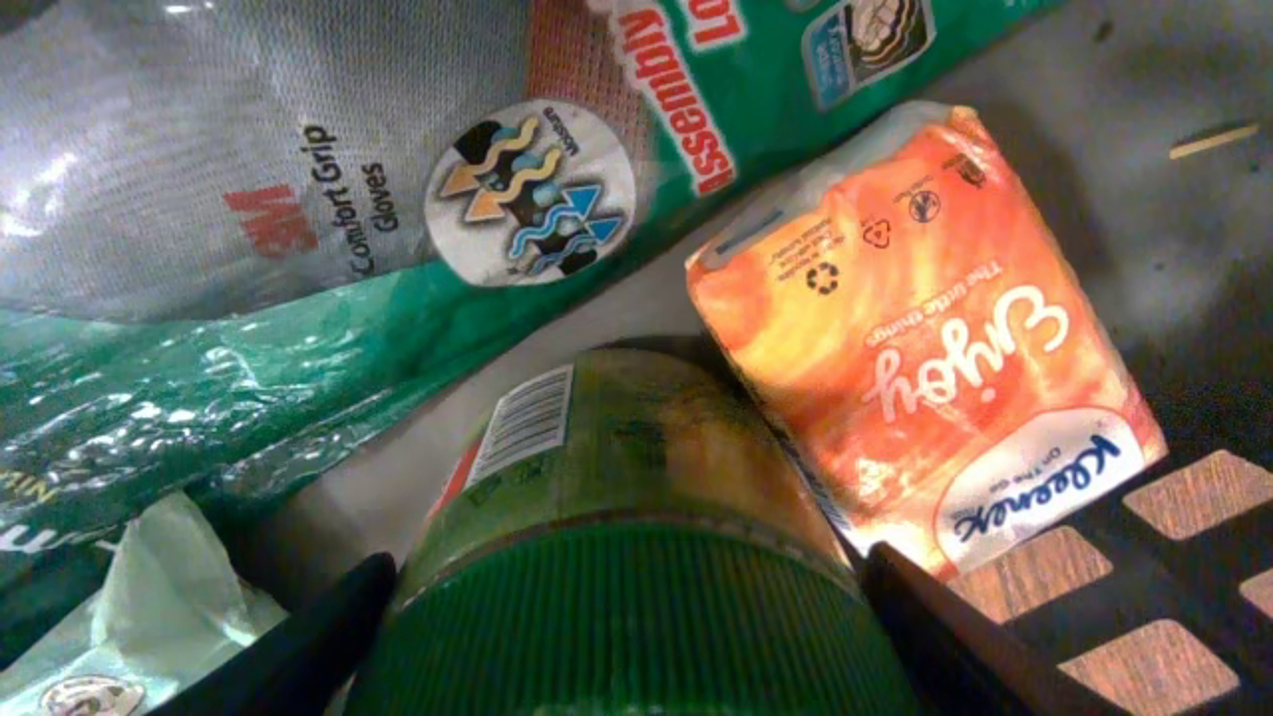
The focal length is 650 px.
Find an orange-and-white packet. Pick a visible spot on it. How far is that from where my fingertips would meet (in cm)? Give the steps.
Where the fingertips would meet: at (632, 588), depth: about 9.5 cm
Orange-and-white packet: at (886, 291), depth: about 10.0 cm
Forward = object depth - fingertip depth = 10.0 - 9.5 = 0.5 cm
Right of the fingertips: about 3.9 cm
Down from the fingertips: about -4.4 cm
Distance = sqrt(forward^2 + right^2 + down^2) = sqrt(0.5^2 + 3.9^2 + (-4.4)^2) = 5.9 cm
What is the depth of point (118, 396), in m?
0.099
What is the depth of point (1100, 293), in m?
0.126
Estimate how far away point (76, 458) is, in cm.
10.3
